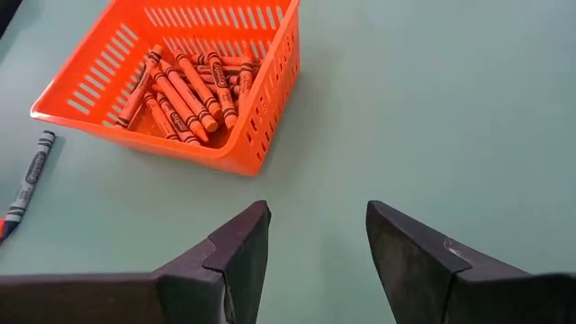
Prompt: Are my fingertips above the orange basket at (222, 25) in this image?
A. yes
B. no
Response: B. no

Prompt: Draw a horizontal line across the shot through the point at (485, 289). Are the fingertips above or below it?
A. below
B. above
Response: B. above

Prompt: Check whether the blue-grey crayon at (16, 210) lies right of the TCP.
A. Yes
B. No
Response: B. No

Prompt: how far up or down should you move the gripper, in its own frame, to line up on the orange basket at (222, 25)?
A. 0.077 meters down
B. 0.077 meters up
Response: B. 0.077 meters up

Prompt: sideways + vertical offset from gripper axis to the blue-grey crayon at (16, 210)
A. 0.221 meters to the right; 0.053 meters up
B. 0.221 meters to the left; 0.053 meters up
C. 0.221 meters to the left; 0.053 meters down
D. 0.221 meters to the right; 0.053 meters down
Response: C. 0.221 meters to the left; 0.053 meters down

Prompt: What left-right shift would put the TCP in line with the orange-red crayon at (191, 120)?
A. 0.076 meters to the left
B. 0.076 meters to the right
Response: A. 0.076 meters to the left

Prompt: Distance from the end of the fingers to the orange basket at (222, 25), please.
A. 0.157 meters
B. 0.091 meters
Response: A. 0.157 meters

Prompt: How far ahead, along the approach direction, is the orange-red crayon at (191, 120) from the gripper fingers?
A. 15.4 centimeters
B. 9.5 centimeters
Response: B. 9.5 centimeters

